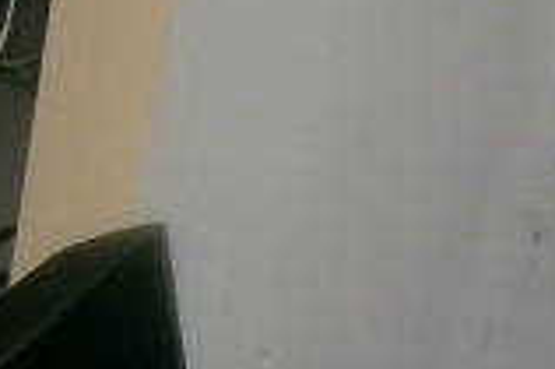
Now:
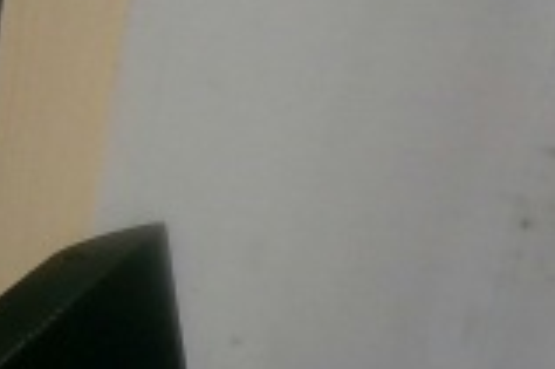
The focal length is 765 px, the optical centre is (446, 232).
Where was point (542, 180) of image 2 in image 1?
[553, 195]
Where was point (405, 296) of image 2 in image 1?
[424, 307]
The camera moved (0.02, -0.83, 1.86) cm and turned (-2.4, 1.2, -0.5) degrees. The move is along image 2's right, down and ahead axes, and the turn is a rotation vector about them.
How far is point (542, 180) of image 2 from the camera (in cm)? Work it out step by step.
Same point in image 1: (553, 195)
Lens distortion: small
Without the rotation = (553, 195) rotated by (2.4, -1.2, 0.5) degrees = (537, 164)
Disparity in y = 164 - 180 = -16 px
Pixels from centre = 164 - 232 = -68 px
Depth = (focal length × move down - pixels from centre × move ahead) / disparity = (765 × (-0.83) - (-68) × 1.86) / (-16) = (-634.95 - (-126.48)) / (-16) = -508.47 / (-16) = 31.8 cm
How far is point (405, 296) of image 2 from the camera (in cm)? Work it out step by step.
Same point in image 1: (424, 307)
Lens distortion: small
Without the rotation = (424, 307) rotated by (2.4, -1.2, 0.5) degrees = (408, 275)
Disparity in y = 275 - 296 = -21 px
Pixels from centre = 275 - 232 = 43 px
Depth = (focal length × move down - pixels from centre × move ahead) / disparity = (765 × (-0.83) - 43 × 1.86) / (-21) = (-634.95 - 79.98) / (-21) = -714.93 / (-21) = 34.0 cm
